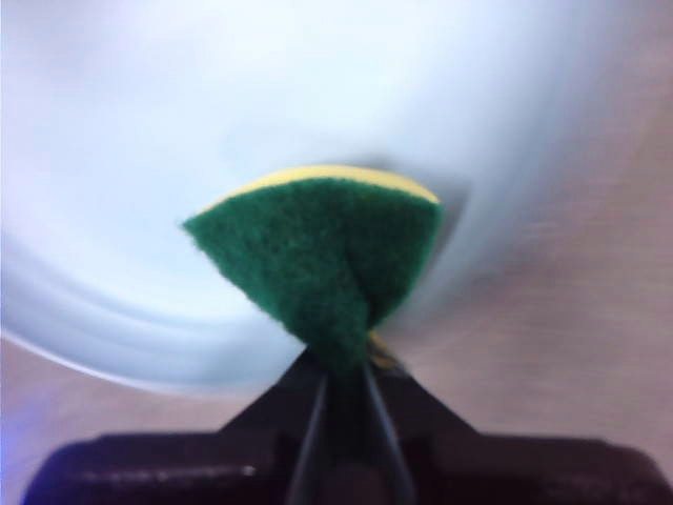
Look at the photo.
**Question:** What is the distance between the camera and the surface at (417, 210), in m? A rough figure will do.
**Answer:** I'd estimate 0.14 m.

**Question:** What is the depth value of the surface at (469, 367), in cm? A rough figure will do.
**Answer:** Approximately 27 cm.

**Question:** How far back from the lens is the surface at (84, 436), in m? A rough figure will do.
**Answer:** It's roughly 0.24 m from the lens.

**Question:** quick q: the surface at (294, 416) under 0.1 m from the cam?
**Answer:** yes

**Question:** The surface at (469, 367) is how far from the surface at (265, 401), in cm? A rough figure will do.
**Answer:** It's about 20 cm.

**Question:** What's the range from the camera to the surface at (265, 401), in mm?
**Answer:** That's 90 mm.

